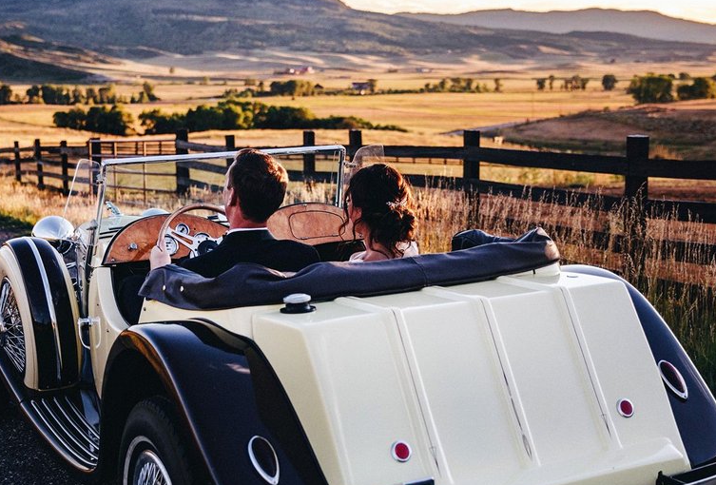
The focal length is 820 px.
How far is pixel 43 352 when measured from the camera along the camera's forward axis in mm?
4149

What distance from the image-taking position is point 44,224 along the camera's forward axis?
15.4 ft

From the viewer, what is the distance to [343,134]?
52.6m

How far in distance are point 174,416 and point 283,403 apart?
0.39 meters

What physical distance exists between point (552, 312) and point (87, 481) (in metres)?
2.07

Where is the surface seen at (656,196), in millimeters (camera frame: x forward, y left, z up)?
(17847, -6449, 995)

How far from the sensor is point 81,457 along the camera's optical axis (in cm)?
357

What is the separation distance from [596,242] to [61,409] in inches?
190

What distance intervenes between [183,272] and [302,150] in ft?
4.80

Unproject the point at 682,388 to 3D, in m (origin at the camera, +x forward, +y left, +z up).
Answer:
(3.14, -1.24, -0.56)

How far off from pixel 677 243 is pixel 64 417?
189 inches

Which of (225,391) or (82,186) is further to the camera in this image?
(82,186)

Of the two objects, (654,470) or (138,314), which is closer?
(654,470)

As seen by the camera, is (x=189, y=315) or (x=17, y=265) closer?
(x=189, y=315)

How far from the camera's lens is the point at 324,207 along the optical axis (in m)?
4.20

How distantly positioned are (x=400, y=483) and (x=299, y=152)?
243 cm

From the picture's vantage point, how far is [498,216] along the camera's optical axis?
8.55 m

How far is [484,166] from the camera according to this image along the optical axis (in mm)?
28025

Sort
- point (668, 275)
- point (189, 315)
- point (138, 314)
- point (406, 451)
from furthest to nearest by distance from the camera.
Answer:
point (668, 275) → point (138, 314) → point (189, 315) → point (406, 451)

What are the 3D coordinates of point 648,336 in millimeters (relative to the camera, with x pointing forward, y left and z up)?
(3333, -1177, -379)

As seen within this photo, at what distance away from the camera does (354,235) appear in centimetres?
415

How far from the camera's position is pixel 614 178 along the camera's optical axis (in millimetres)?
26977

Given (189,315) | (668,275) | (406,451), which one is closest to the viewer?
(406,451)
